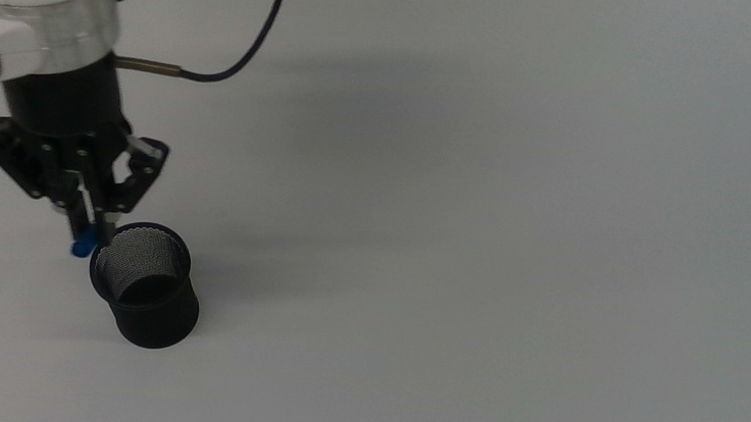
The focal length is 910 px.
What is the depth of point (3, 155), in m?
0.653
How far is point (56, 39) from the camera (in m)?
0.536
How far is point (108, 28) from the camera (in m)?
0.560
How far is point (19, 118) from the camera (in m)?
0.595
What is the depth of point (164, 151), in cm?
65.1
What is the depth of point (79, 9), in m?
0.531
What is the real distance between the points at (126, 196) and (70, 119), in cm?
8.8
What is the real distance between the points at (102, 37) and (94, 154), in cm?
10.1
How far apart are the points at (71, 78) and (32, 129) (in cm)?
5.1
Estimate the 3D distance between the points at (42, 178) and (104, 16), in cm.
17.1
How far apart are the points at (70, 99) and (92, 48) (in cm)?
3.9
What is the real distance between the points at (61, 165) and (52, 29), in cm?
14.0
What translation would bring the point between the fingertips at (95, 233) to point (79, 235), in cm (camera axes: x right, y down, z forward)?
-1.0, 0.3, -1.0
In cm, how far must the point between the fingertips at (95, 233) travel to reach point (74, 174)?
5.5
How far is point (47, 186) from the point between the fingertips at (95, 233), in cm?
5.9
